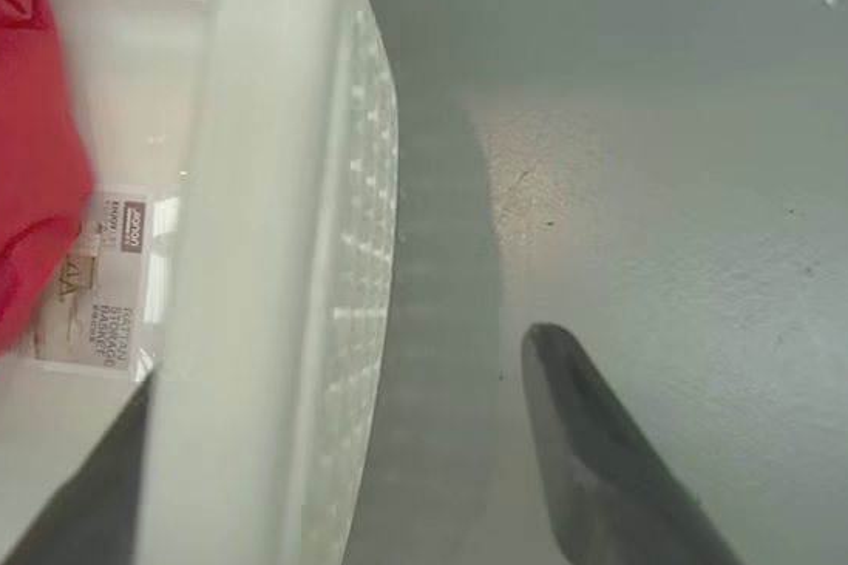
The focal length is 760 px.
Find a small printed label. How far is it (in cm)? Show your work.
Location: (81, 337)
Edges: (76, 370), (99, 191)
Size in pixels = √((99 − 76)² + (370 − 191)²) = 180 px
Actual size ≈ 5.3 cm
Depth = focal length × actual size ÷ size in pixels = 760 × 5.3 ÷ 180 = 22.4 cm
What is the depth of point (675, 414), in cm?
20.4
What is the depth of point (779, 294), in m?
0.20
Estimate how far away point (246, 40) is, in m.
0.06
